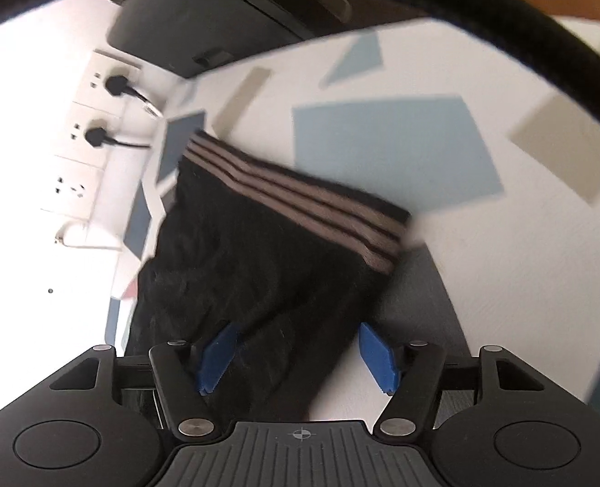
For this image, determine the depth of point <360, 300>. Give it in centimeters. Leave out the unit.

14.7

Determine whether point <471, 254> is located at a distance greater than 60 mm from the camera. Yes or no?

yes

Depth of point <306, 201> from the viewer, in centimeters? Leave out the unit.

20.2

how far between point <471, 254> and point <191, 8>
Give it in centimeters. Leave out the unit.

35.0

